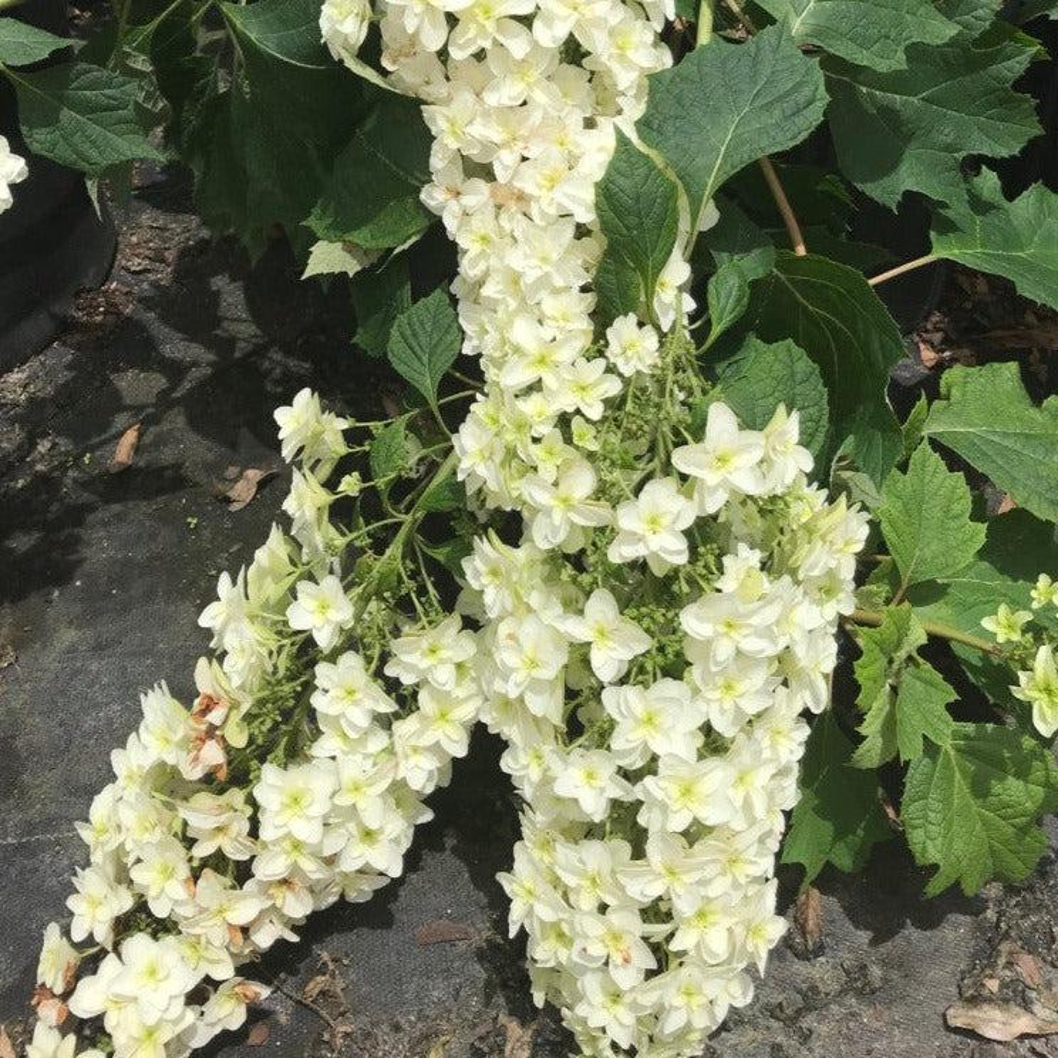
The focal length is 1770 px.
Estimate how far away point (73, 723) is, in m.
0.959
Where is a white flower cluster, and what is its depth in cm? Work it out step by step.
Location: (666, 734)
Endpoints: (603, 1053), (723, 410)
Size in the image = sqrt((723 - 603)**2 + (1053 - 410)**2) = 654 px
Physical size ~ 27.0 cm
Depth = focal length * physical size / size in the image = 1770 * 27.0 / 654 = 73.1 cm
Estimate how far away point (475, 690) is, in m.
0.785
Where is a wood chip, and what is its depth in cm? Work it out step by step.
Location: (809, 920)
Endpoints: (808, 888), (812, 956)
Size in the image = sqrt((812 - 808)**2 + (956 - 888)**2) = 68 px
Physical size ~ 3.5 cm
Depth = focal length * physical size / size in the image = 1770 * 3.5 / 68 = 91.1 cm
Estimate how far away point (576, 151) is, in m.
0.786
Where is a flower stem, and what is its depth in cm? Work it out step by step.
Location: (930, 630)
Endpoints: (852, 613), (998, 649)
Size in the image = sqrt((998 - 852)**2 + (649 - 613)**2) = 150 px
Physical size ~ 7.5 cm
Depth = focal length * physical size / size in the image = 1770 * 7.5 / 150 = 88.5 cm
